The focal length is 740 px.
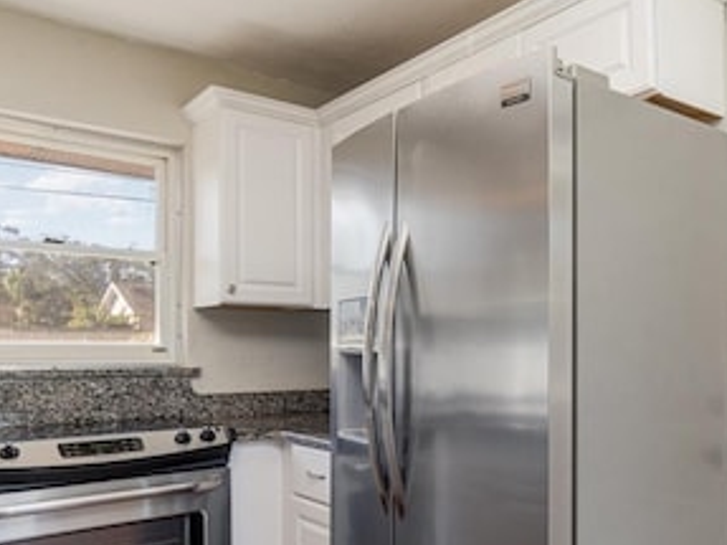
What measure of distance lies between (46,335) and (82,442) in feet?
2.69

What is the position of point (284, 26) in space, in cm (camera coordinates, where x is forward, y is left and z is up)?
(315, 27, 94)

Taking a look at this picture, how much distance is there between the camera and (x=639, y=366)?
5.18 ft

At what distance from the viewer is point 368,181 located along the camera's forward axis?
2075 millimetres

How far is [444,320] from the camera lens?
5.70ft

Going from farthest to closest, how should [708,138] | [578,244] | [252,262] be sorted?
[252,262], [708,138], [578,244]

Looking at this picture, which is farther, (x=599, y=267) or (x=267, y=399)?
(x=267, y=399)

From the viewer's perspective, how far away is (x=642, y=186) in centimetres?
163

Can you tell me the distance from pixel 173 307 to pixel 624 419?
2302mm

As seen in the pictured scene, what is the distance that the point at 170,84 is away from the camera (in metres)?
3.44

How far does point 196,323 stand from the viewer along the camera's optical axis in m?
3.38

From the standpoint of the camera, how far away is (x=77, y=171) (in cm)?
333

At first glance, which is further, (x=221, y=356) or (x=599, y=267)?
(x=221, y=356)

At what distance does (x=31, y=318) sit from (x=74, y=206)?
47 cm

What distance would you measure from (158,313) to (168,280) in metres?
0.15

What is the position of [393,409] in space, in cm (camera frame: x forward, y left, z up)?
(185, -8, -34)

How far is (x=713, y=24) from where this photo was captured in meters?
1.95

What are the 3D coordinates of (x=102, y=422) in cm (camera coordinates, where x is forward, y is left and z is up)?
(307, 97, -59)

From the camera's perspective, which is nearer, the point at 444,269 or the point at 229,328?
the point at 444,269

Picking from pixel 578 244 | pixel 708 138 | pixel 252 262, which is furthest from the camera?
pixel 252 262

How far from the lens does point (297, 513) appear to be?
2.66 meters

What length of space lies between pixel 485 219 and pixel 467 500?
636 mm

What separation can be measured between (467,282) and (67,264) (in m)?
2.08
